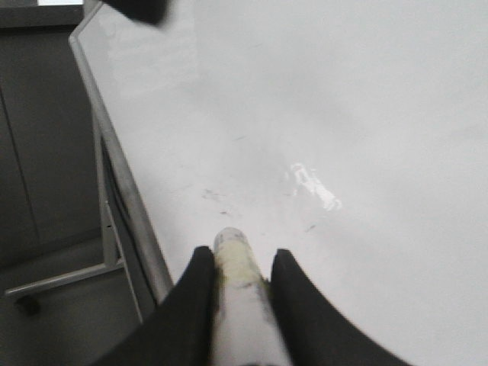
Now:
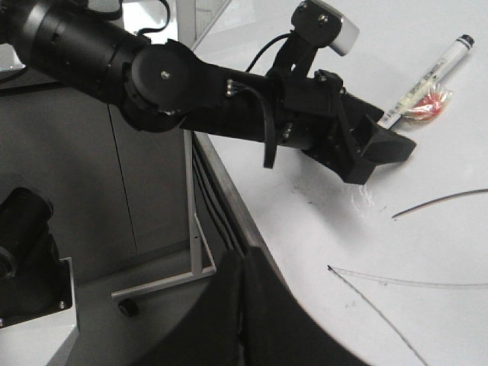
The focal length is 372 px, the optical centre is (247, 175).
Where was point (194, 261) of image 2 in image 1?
[106, 252]
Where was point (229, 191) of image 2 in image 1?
[128, 189]
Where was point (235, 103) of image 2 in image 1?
moved
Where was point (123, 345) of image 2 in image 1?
[21, 348]
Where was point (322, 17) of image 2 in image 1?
moved
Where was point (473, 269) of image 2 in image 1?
[417, 318]
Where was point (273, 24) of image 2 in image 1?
out of view
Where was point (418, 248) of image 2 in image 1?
[350, 283]
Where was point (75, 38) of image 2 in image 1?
moved
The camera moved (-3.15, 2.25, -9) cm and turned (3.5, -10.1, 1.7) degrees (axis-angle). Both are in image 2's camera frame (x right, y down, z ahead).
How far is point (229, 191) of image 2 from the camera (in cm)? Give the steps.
Same point in image 1: (128, 189)
Lens distortion: small
Without the rotation = (128, 189) rotated by (-3.5, 10.1, -1.7) degrees = (198, 213)
Disparity in x = 198 - 229 = -31 px
Pixels from centre = 198 - 247 = -49 px
Depth = (focal length · move right - pixels from centre · move ahead) / disparity = (372 · (-3.15) - (-49) · (-9)) / (-31) = (-1171.8 - 441) / (-31) = -1612.8 / (-31) = 52.0 cm
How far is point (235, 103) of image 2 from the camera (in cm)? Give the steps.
Same point in image 1: it moved, so can't triangulate
Depth by eye ≈ 28.3 cm
